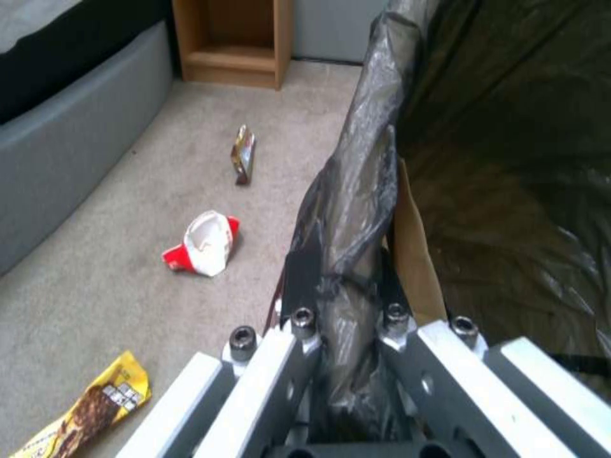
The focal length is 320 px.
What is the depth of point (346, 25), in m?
1.407
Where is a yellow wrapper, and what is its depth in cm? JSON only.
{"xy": [89, 407], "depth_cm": 42.9}
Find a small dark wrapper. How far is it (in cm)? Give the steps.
Position in the image: (244, 154)
Edge pixels: (230, 153), (253, 156)
Span in the image = sqrt((253 - 230)^2 + (156 - 153)^2) = 23 px
True span ≈ 6.6 cm
Distance = focal length * true span / span in the image = 320 * 6.6 / 23 = 91.8 cm
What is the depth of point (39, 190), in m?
0.638
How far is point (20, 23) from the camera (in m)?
0.570
